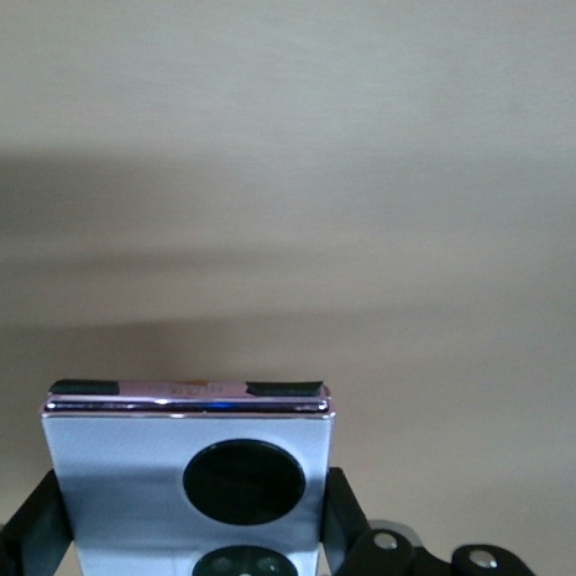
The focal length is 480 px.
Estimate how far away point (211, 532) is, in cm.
13.9
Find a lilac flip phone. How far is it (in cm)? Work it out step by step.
Pixel: (188, 483)
Edges: (61, 486), (323, 486)
Size in pixels = 323 - 61 = 262 px
Physical size ≈ 7.3 cm
Depth = focal length * physical size / size in pixels = 480 * 7.3 / 262 = 13.4 cm
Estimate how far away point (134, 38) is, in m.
0.16
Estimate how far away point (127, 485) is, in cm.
13.3
